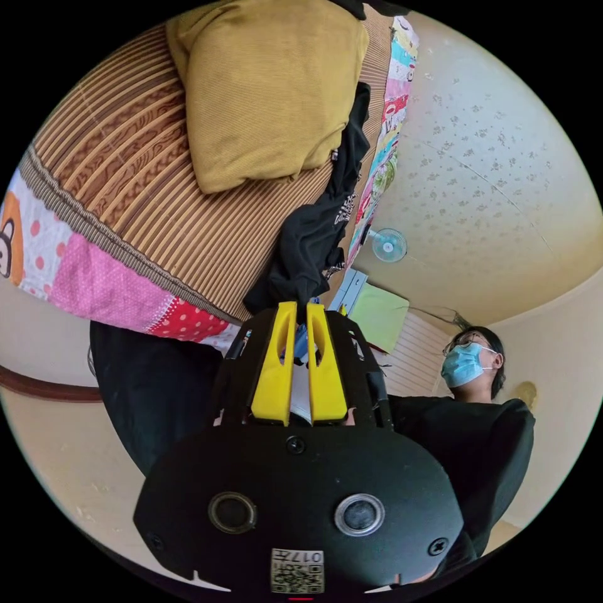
please estimate depth for pixel column 416, row 193
[meters]
Maybe 1.26 meters.

Of pixel column 380, row 353 and pixel column 203, row 194, which is a longer way from the camera?
Pixel column 380, row 353, I'd say.

what depth is pixel column 166, row 182 at
[meters]
Around 0.10 meters.

What's the range from the camera to pixel column 446, row 287? [meters]
About 2.06 meters.

i need the depth for pixel column 424, row 199
[meters]
Looks like 1.26 meters.

